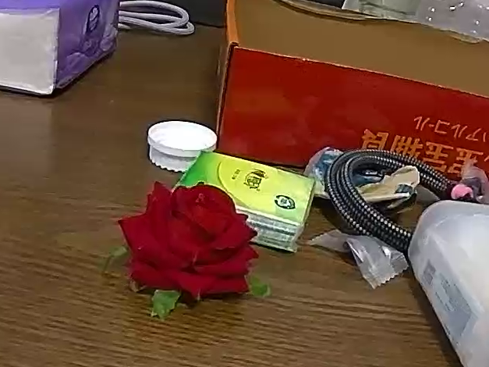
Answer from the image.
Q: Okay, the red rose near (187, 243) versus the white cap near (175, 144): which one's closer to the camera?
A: That's the red rose.
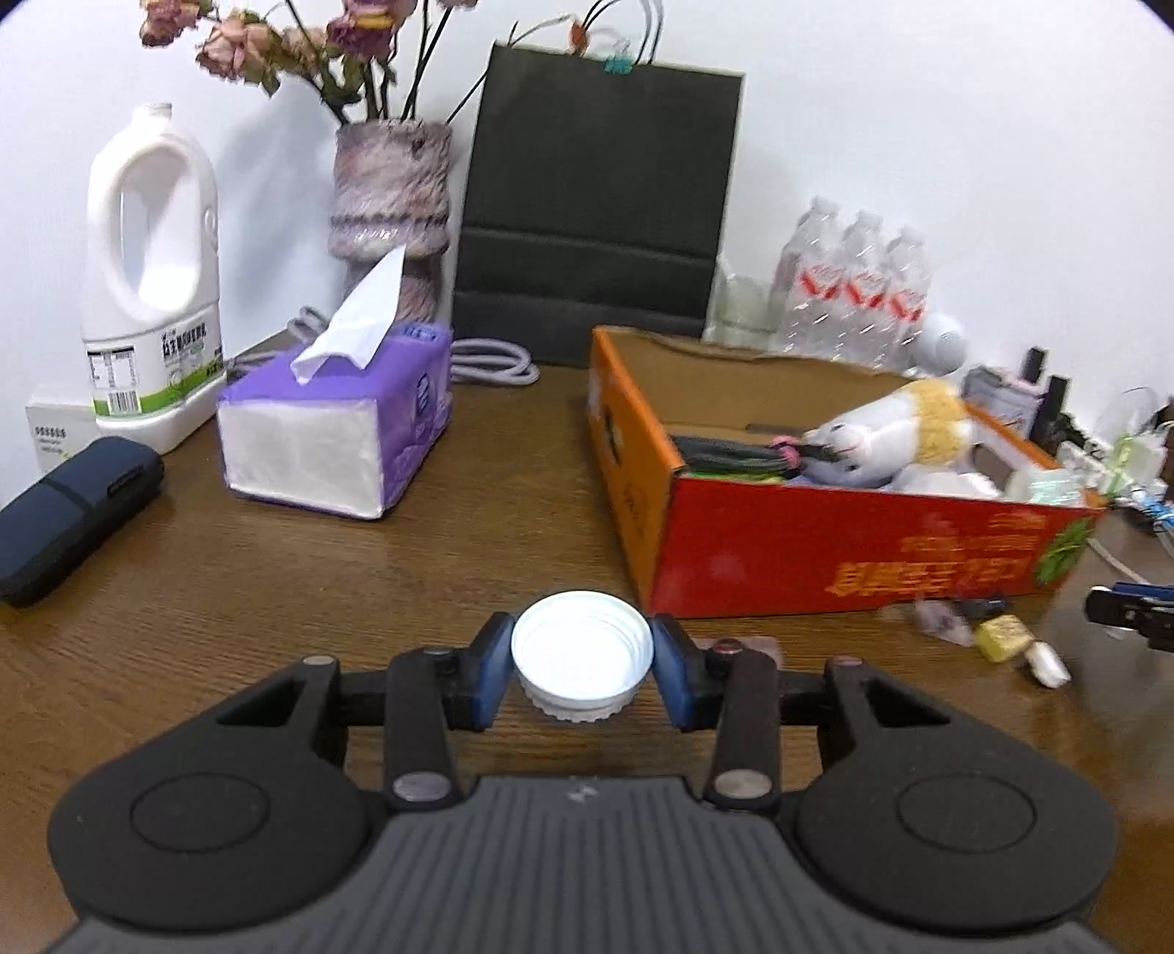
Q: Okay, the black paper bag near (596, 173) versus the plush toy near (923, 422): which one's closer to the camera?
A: That's the plush toy.
